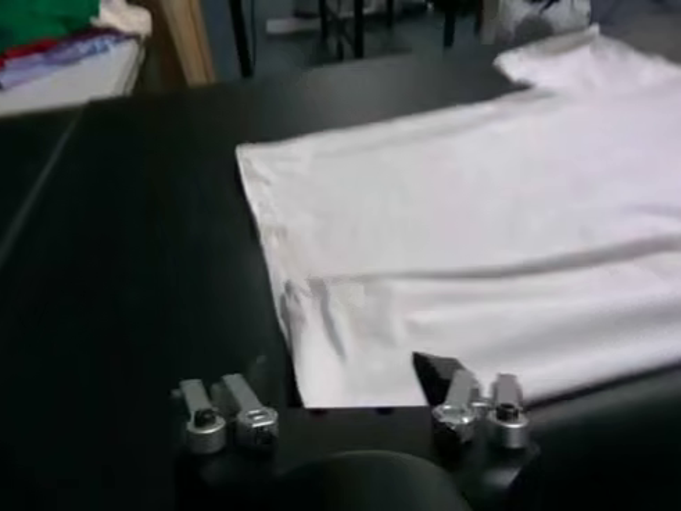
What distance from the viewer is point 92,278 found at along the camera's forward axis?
1.199ft

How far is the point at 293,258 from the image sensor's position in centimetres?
36.8

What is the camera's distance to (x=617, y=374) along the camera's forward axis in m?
0.286

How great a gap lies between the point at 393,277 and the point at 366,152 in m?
0.190

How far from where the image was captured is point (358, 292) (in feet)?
1.072

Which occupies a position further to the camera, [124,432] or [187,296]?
[187,296]

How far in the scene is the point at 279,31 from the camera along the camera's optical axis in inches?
135.55

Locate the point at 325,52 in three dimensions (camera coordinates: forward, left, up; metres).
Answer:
(3.055, 0.104, 1.361)

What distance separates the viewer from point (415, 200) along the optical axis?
41.7 cm

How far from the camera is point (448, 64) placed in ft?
2.121

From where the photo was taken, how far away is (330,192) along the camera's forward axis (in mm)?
432

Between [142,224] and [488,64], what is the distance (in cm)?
50.8

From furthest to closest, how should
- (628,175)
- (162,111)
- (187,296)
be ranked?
(162,111) → (628,175) → (187,296)

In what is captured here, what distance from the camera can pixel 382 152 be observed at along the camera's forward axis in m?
0.480

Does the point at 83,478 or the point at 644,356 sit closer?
the point at 83,478

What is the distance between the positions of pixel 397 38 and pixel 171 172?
312.3 cm

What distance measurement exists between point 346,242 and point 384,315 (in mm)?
89

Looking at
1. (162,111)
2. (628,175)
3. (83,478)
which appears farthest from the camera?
(162,111)

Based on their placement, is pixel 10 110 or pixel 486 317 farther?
pixel 10 110

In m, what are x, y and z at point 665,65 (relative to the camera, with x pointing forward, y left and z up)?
(0.596, -0.416, 0.243)

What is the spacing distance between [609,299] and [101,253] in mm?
398

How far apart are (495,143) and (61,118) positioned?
0.551 m

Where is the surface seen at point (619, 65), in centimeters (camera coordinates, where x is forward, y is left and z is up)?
(60.5, -36.4, 24.7)
